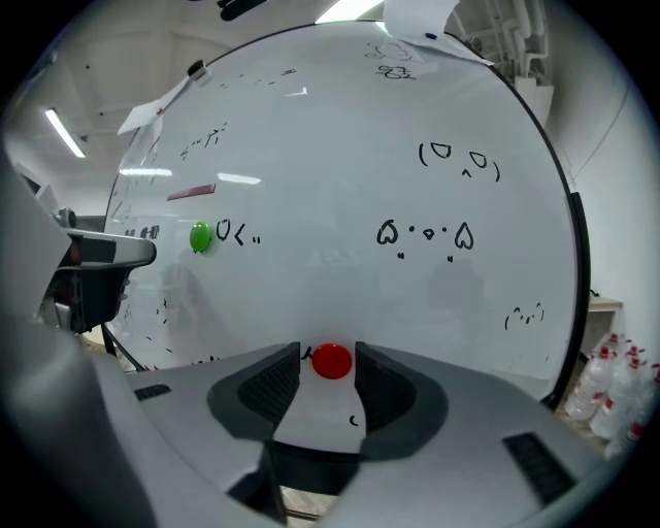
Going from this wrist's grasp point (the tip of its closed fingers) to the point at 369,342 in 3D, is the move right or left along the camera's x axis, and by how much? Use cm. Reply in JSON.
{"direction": "right", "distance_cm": 3.6}

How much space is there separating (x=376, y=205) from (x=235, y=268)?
0.415 ft

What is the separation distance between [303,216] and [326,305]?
7.0 cm

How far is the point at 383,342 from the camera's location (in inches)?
4.08

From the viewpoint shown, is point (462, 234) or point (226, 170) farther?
point (226, 170)

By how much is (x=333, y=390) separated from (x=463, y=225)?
0.17 meters

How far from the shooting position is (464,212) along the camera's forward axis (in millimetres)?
99

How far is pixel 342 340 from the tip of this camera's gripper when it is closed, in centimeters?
1.7

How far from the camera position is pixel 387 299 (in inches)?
4.13

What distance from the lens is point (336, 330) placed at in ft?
0.36

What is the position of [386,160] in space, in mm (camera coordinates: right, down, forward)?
(46, -86, 109)

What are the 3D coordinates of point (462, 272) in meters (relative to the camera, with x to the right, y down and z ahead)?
(0.101, 0.006, 0.097)

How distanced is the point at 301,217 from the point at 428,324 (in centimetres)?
12.5

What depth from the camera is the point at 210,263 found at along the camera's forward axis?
12.7 cm

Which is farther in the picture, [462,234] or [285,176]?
[285,176]

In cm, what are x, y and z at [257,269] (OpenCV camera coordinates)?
(-5.9, 0.4, 12.0)

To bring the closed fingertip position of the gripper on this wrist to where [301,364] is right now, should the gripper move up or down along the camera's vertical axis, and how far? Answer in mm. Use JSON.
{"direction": "down", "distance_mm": 27}

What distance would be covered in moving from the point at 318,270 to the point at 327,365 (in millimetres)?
70

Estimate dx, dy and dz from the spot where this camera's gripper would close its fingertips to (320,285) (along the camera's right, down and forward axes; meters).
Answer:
(0.000, -0.038, 0.006)

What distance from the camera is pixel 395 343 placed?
4.02 inches

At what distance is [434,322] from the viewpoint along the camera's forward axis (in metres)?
0.10

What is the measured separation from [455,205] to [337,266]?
0.11 metres

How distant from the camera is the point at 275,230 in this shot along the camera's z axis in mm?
119

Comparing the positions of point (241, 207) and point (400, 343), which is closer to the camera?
point (400, 343)

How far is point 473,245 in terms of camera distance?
0.10m
